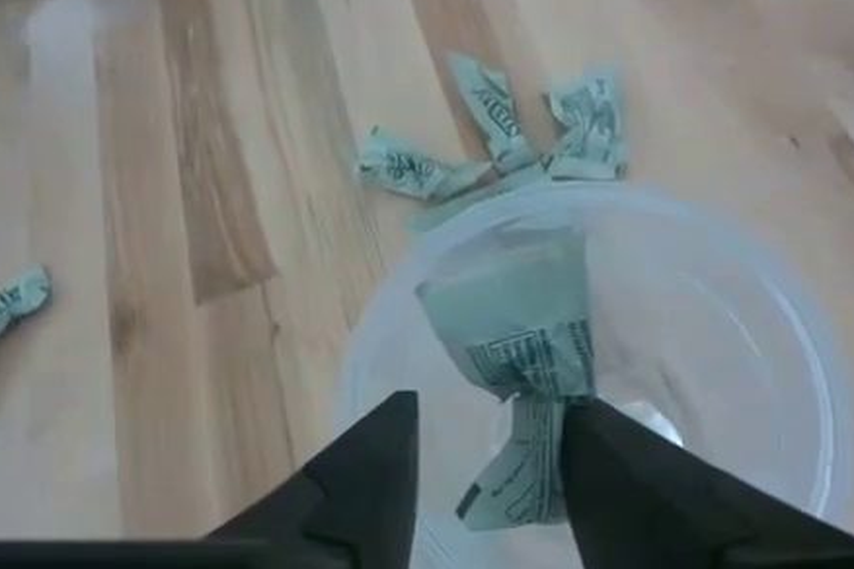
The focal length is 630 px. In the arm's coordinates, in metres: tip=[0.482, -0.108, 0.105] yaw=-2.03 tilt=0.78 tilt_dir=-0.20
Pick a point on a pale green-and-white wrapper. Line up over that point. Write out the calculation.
Pale green-and-white wrapper: pixel (515, 351)
Where the gripper would land: (544, 484)
Offset right in the image: about 0.005 m (as if seen from straight overhead; perspective puts the point's pixel left of the landing spot)
Offset up in the image: about 0.009 m
Image right, in the arm's axes = (cos(yaw), sin(yaw)) = (cos(-2.03), sin(-2.03)) = (-0.443, -0.896)
Image up, in the arm's axes = (-sin(yaw), cos(yaw)) = (0.896, -0.443)
Move = offset right * image right + offset up * image up = 0.005 * (-0.443, -0.896) + 0.009 * (0.896, -0.443) = (0.006, -0.008) m
Goal = tip + move = (0.482, -0.108) + (0.006, -0.008) = (0.488, -0.116) m
Distance to move = sqrt(0.006^2 + (-0.008)^2) = 0.010 m
Lined up before the move (within 0.02 m)? 0.010 < 0.02, so yes
